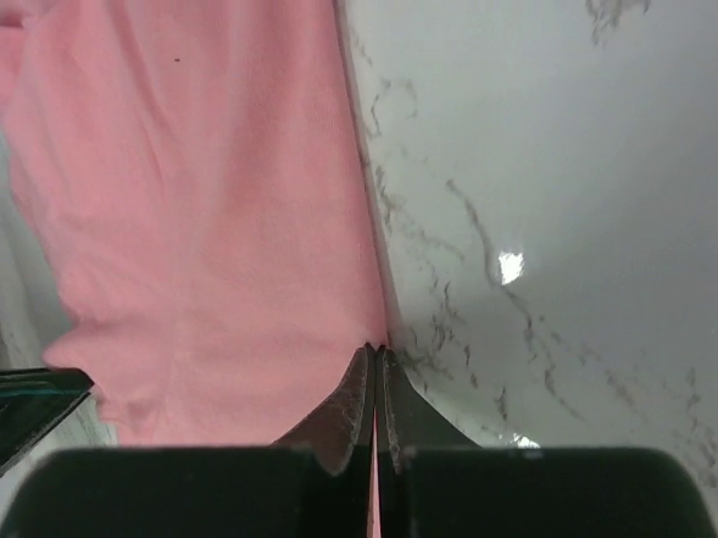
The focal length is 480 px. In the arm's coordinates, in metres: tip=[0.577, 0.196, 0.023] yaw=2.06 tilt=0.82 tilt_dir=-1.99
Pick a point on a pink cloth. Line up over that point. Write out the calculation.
Pink cloth: pixel (188, 186)
Where the gripper would land: (382, 357)
Offset right in the picture ≈ -0.085 m
Offset up in the picture ≈ 0.052 m
Picture right, in the arm's axes = (cos(yaw), sin(yaw)) = (cos(2.06), sin(2.06)) = (-0.470, 0.883)
Picture up, in the arm's axes = (-sin(yaw), cos(yaw)) = (-0.883, -0.470)
Move = offset right × picture right + offset up × picture up = -0.085 × (-0.470, 0.883) + 0.052 × (-0.883, -0.470) = (-0.006, -0.099) m
Goal = tip + move = (0.577, 0.196) + (-0.006, -0.099) = (0.571, 0.097) m
Distance to move = √((-0.006)² + (-0.099)²) = 0.099 m
Lined up before moving (within 0.02 m)? 0.099 ≥ 0.02, so no
